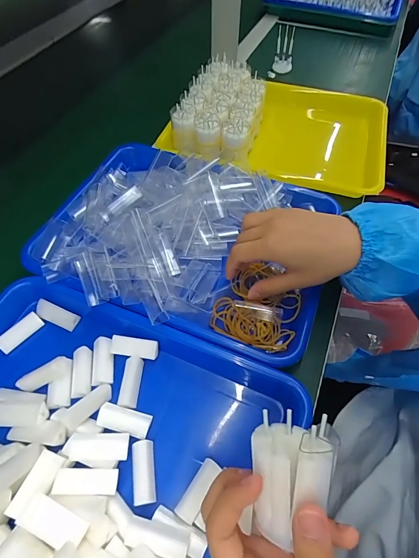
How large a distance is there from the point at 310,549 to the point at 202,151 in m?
0.460

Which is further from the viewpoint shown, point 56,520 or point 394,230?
point 394,230

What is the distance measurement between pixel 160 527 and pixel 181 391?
0.372 feet

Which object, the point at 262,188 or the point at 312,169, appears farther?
the point at 312,169

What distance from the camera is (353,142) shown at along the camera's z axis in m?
0.613

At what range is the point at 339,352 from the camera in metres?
0.890

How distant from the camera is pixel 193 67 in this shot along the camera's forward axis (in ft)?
3.435

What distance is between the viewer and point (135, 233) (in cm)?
37.5

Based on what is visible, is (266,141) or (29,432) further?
(266,141)

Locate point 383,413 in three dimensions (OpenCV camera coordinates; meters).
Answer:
(0.207, 0.159, 0.391)

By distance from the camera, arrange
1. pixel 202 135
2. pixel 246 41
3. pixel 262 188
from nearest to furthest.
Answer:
pixel 262 188
pixel 202 135
pixel 246 41

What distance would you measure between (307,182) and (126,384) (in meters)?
0.353

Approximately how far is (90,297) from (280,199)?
274mm

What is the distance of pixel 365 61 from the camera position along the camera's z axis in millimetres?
693

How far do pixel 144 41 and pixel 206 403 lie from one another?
3.743 feet

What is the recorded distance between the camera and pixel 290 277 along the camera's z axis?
0.323 metres

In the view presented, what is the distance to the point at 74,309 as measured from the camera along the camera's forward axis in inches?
14.21

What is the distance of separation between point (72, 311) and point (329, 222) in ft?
0.930

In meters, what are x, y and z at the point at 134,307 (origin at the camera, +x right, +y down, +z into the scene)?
(-0.077, 0.030, 0.341)

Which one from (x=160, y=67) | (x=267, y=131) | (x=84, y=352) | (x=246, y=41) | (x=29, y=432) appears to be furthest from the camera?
(x=160, y=67)

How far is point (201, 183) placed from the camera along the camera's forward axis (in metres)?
0.400

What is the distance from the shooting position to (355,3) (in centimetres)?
82.1

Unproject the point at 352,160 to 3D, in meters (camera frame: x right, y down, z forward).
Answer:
(0.276, -0.229, 0.636)
